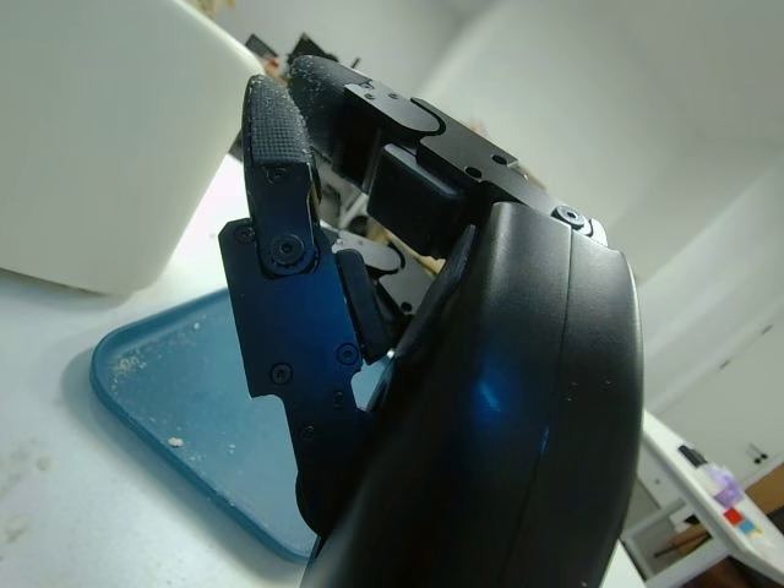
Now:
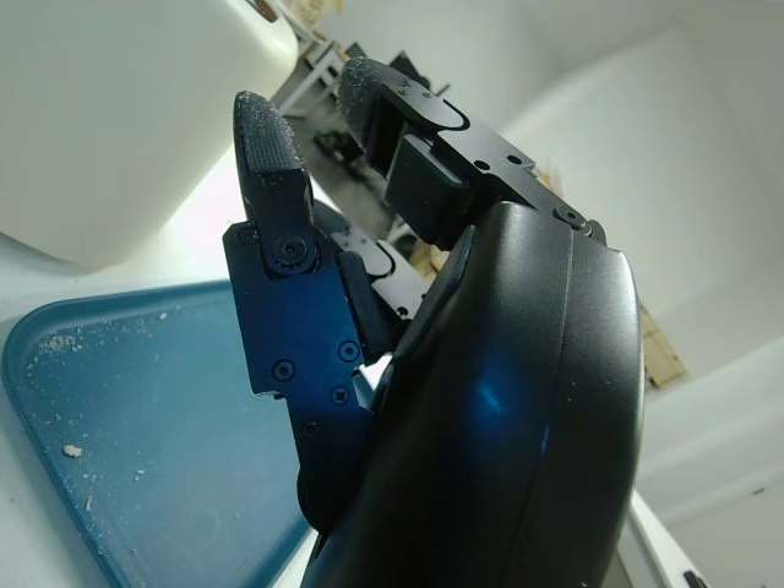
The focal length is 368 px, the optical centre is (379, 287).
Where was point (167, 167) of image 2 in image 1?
[174, 191]
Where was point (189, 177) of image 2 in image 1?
[193, 196]
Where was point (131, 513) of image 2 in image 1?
[237, 478]
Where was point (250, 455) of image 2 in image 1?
hidden
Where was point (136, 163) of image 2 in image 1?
[149, 194]
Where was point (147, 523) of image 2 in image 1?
[251, 482]
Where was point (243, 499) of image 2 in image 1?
hidden
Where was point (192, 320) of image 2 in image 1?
[220, 323]
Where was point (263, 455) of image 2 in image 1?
hidden
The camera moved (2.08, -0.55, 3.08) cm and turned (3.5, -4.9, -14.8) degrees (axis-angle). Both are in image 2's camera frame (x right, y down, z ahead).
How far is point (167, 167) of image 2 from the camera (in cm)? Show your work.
Same point in image 1: (174, 191)
Lens distortion: small
Without the rotation = (174, 191) rotated by (-3.5, 4.9, 14.8) degrees = (242, 175)
Parallax in x = 242 − 167 = 75 px
Pixels from centre = 242 − 379 = -137 px
Depth = (focal length × move right − pixels from centre × move ahead) / parallax = (368 × 2.08 − (-137) × 3.08) / 75 = (765.44 − (-421.96)) / 75 = 1187.4 / 75 = 15.8 cm
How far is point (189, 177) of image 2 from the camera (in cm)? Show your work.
Same point in image 1: (193, 196)
Lens distortion: small
Without the rotation = (193, 196) rotated by (-3.5, 4.9, 14.8) degrees = (258, 184)
Parallax in x = 258 − 189 = 69 px
Pixels from centre = 258 − 379 = -121 px
Depth = (focal length × move right − pixels from centre × move ahead) / parallax = (368 × 2.08 − (-121) × 3.08) / 69 = (765.44 − (-372.68)) / 69 = 1138.12 / 69 = 16.5 cm
